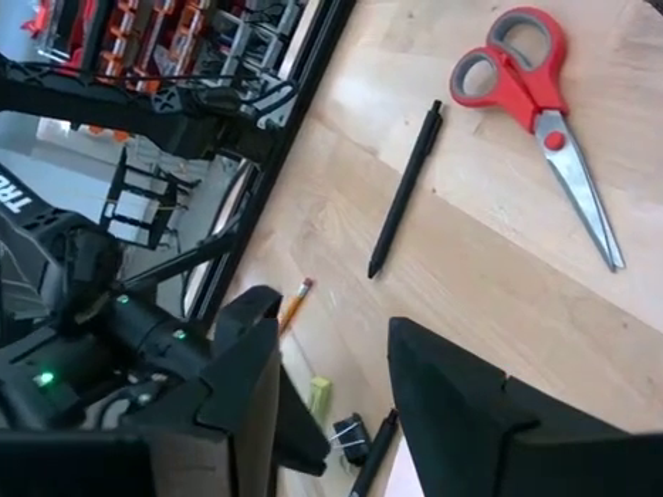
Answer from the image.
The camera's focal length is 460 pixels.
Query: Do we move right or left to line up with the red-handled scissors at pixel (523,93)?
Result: right
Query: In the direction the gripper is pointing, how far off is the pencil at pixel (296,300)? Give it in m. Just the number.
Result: 0.334
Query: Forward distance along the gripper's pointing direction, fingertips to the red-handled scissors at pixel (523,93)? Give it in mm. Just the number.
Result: 193
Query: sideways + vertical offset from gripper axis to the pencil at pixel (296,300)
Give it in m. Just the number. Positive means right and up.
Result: [-0.002, -0.151]
